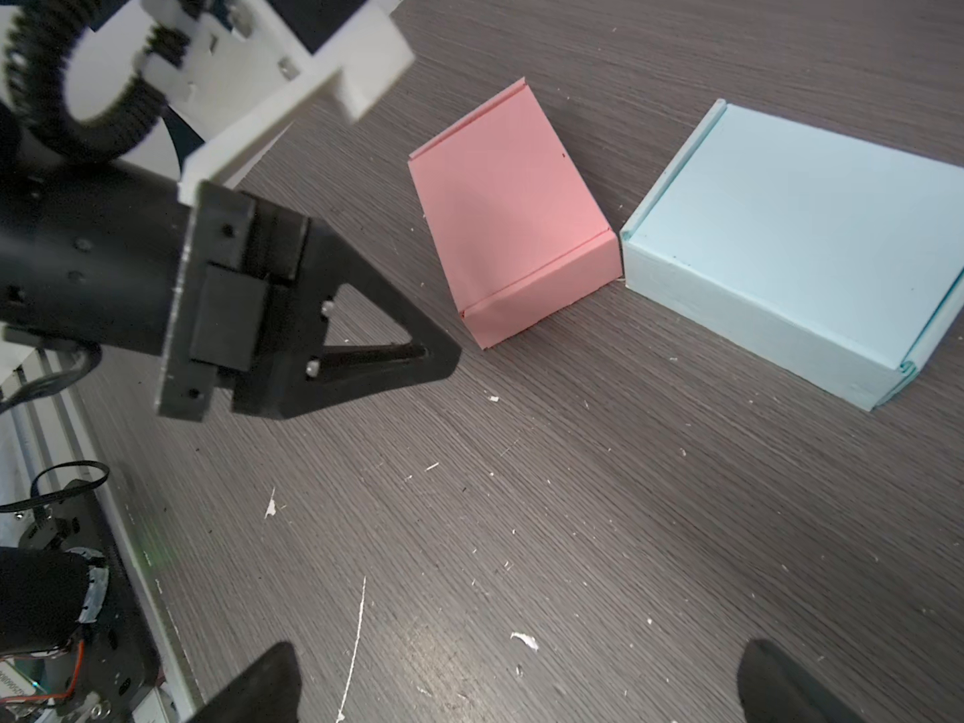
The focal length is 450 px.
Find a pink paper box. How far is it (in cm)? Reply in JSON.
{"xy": [527, 246], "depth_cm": 27.6}
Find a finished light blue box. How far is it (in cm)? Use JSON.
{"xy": [822, 244], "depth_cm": 21.9}
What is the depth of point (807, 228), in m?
0.224
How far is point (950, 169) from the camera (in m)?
0.212
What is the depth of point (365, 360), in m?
0.195
